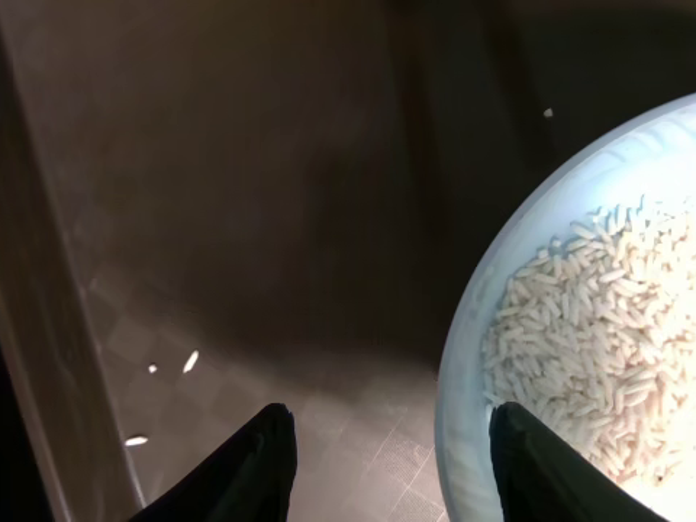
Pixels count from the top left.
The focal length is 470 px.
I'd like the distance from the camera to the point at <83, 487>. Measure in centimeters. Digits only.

14.0

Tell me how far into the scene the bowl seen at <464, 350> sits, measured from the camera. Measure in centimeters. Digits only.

12.0

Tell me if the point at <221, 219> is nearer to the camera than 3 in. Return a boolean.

false

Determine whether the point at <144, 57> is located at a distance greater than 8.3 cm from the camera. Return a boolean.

true

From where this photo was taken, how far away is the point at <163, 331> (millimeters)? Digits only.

142

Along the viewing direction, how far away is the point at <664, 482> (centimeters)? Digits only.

11.3

